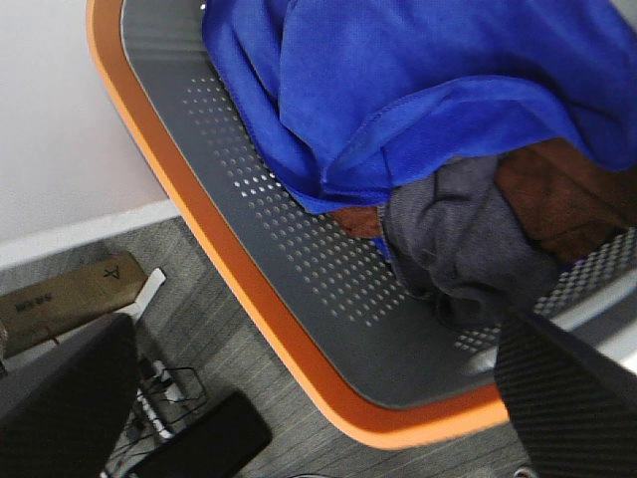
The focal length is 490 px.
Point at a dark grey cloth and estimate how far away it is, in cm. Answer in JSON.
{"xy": [458, 240], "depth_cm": 35.6}
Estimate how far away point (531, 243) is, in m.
0.342
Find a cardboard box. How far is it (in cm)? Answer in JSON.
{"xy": [71, 299], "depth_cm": 189.1}
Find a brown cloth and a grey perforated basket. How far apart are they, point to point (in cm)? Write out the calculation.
Brown cloth: at (567, 195), depth ≈ 32.6 cm
Grey perforated basket: at (299, 269), depth ≈ 36.6 cm
Offset in the image plane ≈ 18.6 cm
Depth offset = 36.6 − 32.6 = 4.0 cm
Straight-line distance = √(offset in the image plane² + depth offset²) = √(18.6² + 4.0²) = 19.0 cm
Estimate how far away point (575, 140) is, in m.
0.307
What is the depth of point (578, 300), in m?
0.259
